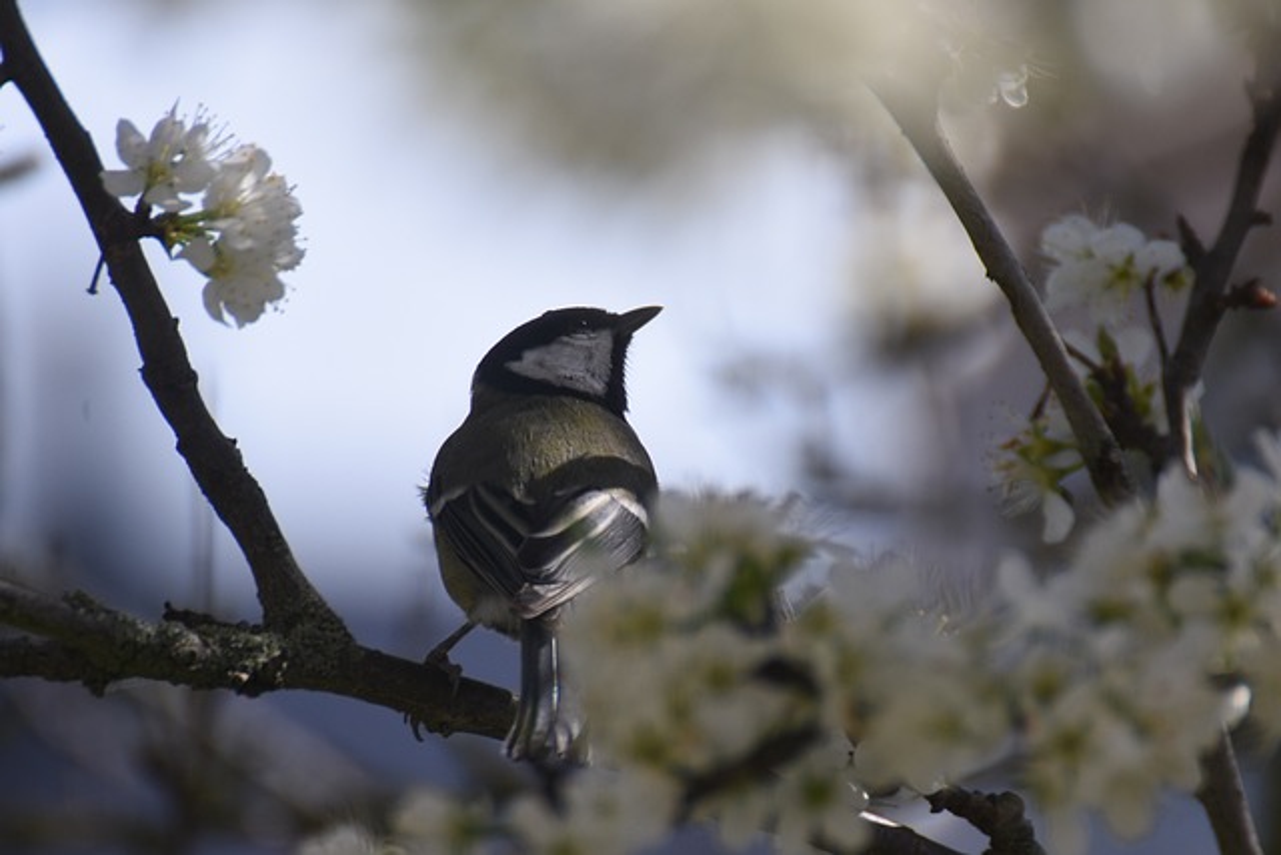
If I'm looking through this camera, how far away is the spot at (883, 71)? 0.625 m
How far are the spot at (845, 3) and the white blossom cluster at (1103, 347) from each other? 0.104 m
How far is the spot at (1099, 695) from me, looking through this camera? 0.495 m
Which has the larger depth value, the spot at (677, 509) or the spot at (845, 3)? The spot at (845, 3)
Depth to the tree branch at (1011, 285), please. 0.617 m
